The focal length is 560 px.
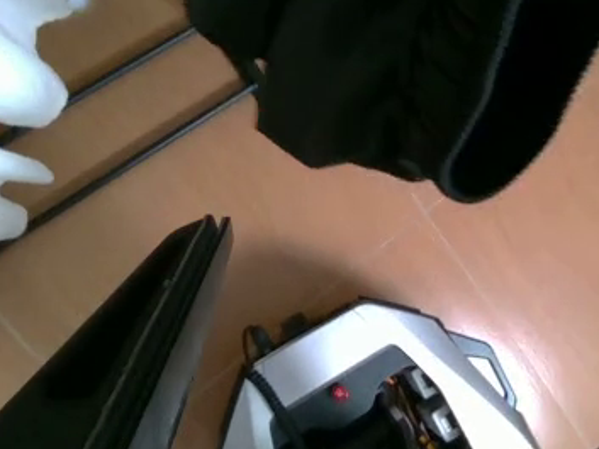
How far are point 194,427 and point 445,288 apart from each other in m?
0.632

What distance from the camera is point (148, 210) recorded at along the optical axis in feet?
3.974

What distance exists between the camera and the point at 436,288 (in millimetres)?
1281

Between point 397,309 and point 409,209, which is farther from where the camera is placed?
point 409,209

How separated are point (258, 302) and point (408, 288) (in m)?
0.341

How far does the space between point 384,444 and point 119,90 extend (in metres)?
0.879

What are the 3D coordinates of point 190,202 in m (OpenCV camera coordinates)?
(-0.219, -0.045, 1.224)

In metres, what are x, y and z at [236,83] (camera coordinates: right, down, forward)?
(-0.126, -0.301, 1.249)

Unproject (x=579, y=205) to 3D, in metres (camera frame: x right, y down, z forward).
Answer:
(0.719, -0.051, 1.343)

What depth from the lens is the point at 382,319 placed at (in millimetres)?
1003

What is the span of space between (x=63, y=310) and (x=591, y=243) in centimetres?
122.8

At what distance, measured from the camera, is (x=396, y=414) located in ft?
3.415

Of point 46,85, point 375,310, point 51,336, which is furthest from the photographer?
point 51,336

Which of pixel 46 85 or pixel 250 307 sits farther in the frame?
pixel 250 307

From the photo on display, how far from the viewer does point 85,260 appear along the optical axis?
1.192m

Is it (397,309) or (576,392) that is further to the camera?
(576,392)

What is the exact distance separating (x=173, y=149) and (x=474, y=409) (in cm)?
80.5

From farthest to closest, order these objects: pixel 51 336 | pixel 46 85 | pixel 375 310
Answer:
pixel 51 336, pixel 375 310, pixel 46 85

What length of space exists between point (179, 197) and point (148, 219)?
7.6cm

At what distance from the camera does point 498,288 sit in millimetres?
1300

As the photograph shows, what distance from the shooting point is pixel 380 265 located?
1.268 meters

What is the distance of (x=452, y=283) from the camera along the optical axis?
128.6 centimetres

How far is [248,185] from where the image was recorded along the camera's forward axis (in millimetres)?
1241
